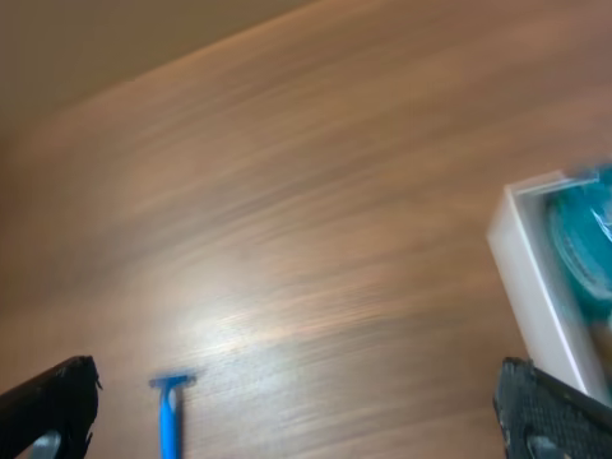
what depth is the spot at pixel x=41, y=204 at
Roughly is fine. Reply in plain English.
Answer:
From the lens, the spot at pixel x=41, y=204 is about 52 cm away.
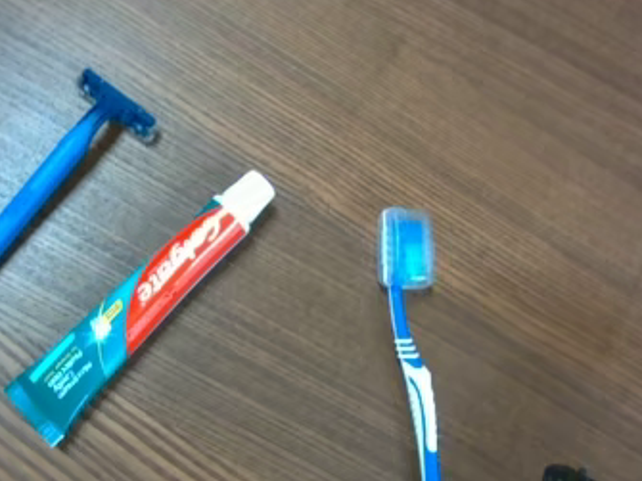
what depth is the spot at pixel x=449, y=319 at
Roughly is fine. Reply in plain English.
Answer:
From the lens, the spot at pixel x=449, y=319 is about 30 cm away.
